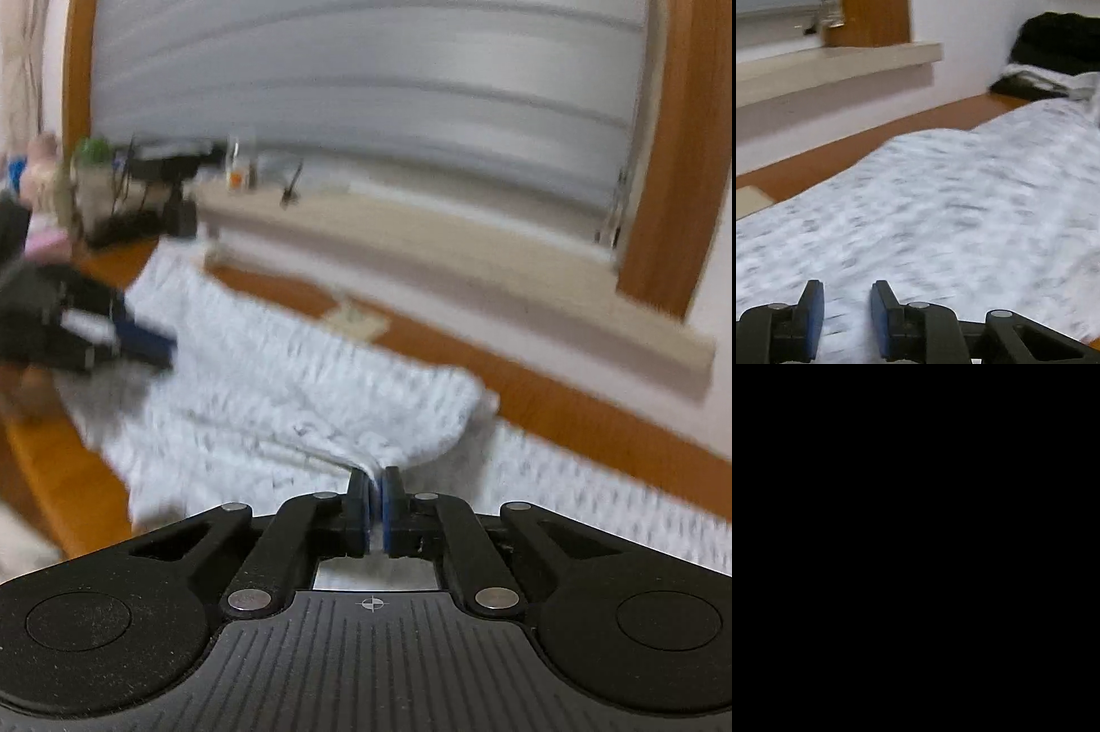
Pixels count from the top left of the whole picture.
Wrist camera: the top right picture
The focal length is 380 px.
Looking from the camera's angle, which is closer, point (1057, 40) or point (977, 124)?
point (977, 124)

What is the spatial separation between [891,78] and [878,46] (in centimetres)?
5.8

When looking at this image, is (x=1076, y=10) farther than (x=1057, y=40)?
Yes

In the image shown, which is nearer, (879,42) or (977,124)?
(879,42)

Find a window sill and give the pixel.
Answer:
(738, 80)

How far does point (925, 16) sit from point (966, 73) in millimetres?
152

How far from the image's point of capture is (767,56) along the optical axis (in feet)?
1.542

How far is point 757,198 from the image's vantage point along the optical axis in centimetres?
34.0

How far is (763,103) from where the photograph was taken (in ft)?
1.264

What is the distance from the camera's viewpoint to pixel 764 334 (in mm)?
77

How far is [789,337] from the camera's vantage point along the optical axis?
0.277 ft

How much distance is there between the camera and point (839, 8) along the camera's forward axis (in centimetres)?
46.9

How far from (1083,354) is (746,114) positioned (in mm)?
388

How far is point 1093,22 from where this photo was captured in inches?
26.19

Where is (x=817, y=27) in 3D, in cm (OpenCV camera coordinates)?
(-14.0, -23.0, 51.1)

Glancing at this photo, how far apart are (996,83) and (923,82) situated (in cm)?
22.2

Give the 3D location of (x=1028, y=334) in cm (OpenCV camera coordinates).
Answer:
(3.1, 4.0, 9.3)

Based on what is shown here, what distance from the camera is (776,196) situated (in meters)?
0.349
